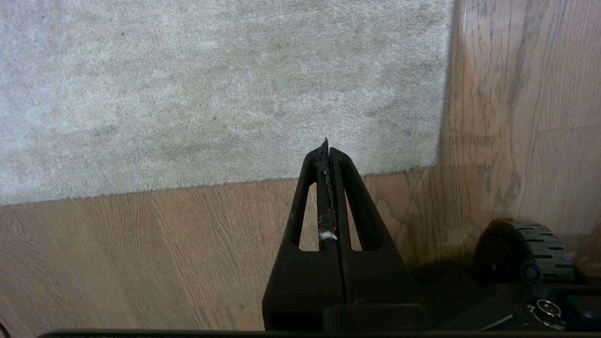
Between pixel x=108, y=249 and the ribbed black wheel @ x=524, y=254, the distance is 71.5 centimetres.
Relative to the camera, the ribbed black wheel @ x=524, y=254 sits at a depth of 43.1 centimetres.
Between pixel x=486, y=19 and pixel x=546, y=321, the nearer to the camera turns out to be pixel x=546, y=321.
Seen from the camera, of pixel x=273, y=155 and pixel x=525, y=303 the further one is pixel x=273, y=155.
Between pixel x=217, y=74 and pixel x=108, y=249, the one that lies farther from the camera is pixel x=108, y=249.
Pixel x=508, y=207 is at a depth of 51.2 centimetres.
Measured point to point, pixel x=525, y=303 and pixel x=486, y=19 are 35.6 centimetres apart.
